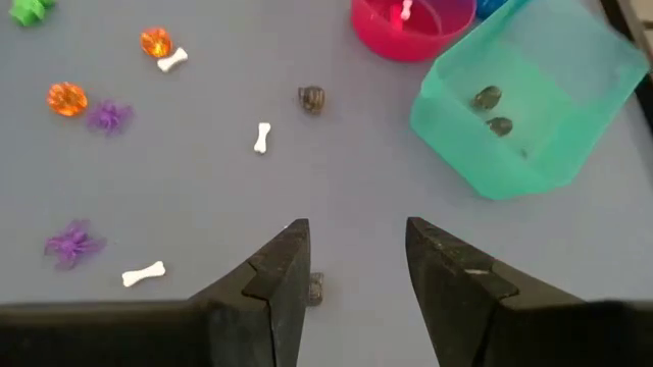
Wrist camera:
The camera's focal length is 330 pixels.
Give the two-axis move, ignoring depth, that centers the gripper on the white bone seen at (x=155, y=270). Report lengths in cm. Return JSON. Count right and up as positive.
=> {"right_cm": -12.2, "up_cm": -7.4}
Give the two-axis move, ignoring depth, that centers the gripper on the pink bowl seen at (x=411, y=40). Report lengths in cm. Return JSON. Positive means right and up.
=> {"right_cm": 6.3, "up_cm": 7.1}
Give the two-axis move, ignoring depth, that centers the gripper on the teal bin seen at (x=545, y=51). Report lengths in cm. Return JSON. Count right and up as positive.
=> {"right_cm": 21.4, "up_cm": 6.4}
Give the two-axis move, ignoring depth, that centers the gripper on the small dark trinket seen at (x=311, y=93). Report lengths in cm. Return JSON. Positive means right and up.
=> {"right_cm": -2.3, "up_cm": 2.9}
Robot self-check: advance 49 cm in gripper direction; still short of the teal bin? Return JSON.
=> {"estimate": false}
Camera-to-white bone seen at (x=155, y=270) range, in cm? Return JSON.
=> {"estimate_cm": 21.5}
